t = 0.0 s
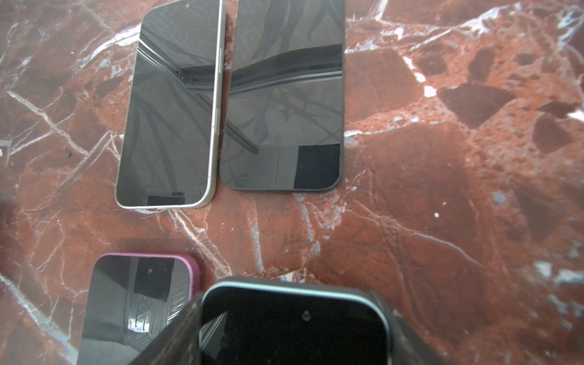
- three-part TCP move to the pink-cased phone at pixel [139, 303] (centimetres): left: 7.9, down: 2.0 and forward: 1.3
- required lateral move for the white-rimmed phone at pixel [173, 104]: left
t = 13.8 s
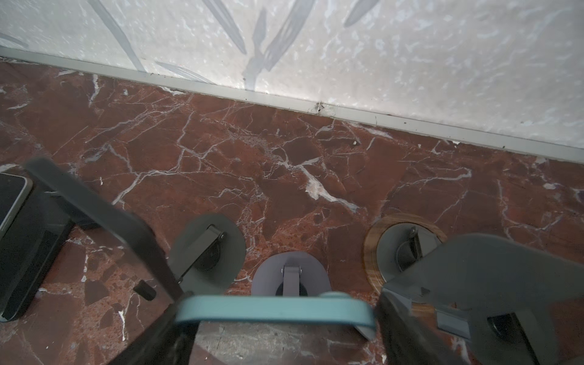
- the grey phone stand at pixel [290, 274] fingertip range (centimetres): 12.0
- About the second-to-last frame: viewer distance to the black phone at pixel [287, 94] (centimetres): 12.2
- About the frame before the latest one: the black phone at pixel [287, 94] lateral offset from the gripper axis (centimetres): right: 0.4
